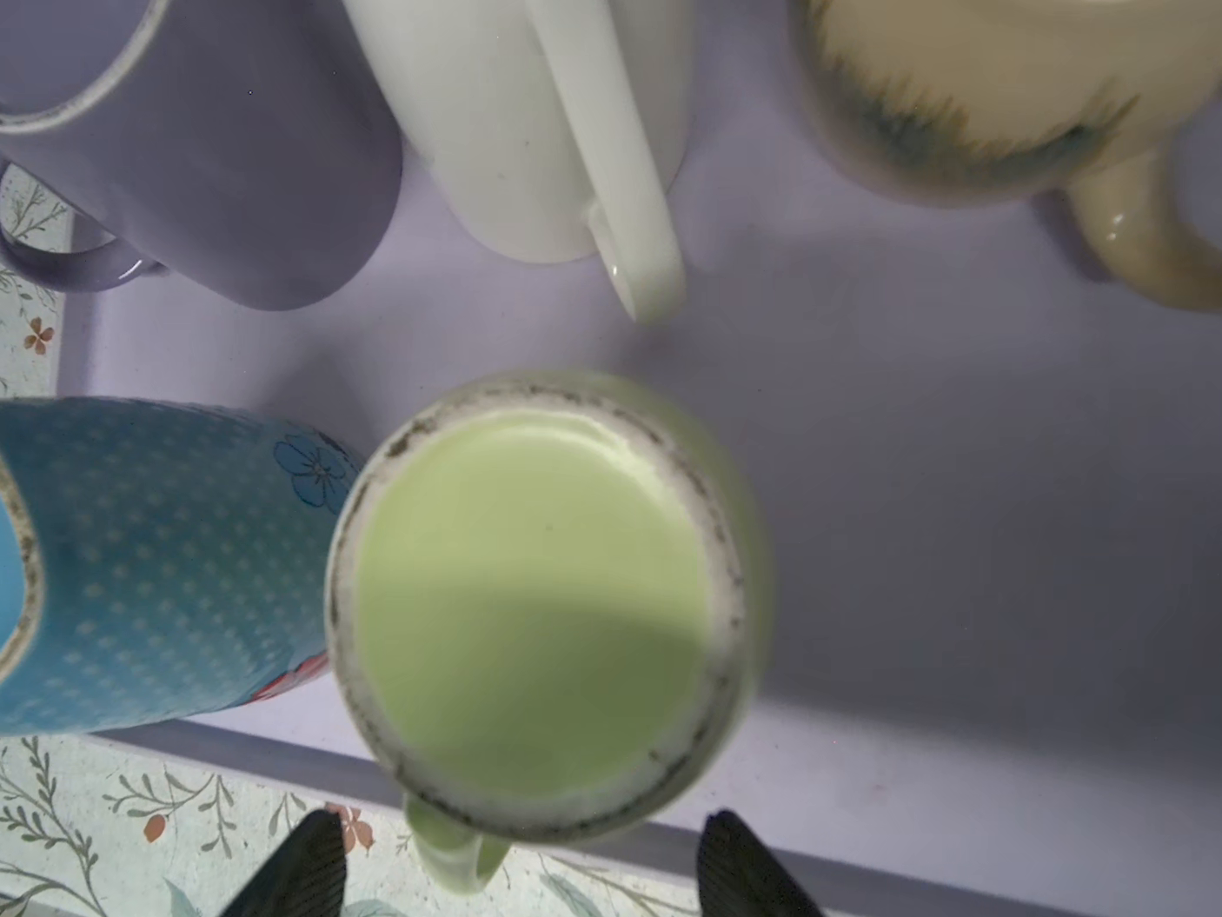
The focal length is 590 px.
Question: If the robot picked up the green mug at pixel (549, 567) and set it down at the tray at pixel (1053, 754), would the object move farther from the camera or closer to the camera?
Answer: Farther

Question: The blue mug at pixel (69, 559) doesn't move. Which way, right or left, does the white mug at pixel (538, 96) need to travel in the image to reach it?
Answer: Left

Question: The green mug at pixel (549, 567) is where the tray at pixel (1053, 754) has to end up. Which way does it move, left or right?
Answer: Left

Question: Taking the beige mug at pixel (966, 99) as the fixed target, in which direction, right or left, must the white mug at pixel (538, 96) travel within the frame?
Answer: Right

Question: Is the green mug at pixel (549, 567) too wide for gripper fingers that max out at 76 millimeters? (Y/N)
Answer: N

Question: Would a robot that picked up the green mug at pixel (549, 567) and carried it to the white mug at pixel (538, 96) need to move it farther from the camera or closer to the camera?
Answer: Farther

